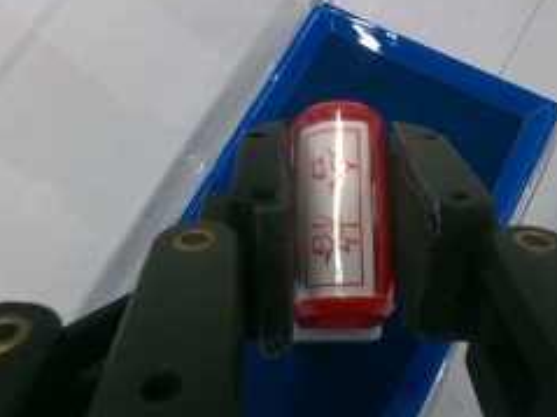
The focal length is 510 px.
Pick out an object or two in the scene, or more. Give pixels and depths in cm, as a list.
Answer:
- red stamp (341, 217): 10.3 cm

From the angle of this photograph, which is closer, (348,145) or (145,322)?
(145,322)

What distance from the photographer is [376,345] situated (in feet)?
0.435

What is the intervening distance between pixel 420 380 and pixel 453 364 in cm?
2.0

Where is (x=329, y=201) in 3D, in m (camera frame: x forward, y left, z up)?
(0.104, -0.011, 0.001)

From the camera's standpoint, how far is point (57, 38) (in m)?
0.190

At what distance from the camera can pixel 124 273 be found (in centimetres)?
16.1

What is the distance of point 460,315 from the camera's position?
0.288ft

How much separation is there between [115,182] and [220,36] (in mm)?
64

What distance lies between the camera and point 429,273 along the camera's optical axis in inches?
3.33

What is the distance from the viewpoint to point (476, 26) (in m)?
0.173

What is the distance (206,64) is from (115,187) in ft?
0.175

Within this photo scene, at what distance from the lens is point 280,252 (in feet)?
0.280

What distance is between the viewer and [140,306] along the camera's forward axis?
0.215 feet

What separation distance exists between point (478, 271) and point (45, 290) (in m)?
0.134

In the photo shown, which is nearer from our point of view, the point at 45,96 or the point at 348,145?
the point at 348,145

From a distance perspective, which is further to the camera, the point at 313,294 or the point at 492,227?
the point at 313,294

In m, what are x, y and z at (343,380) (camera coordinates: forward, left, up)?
(0.131, -0.017, -0.045)
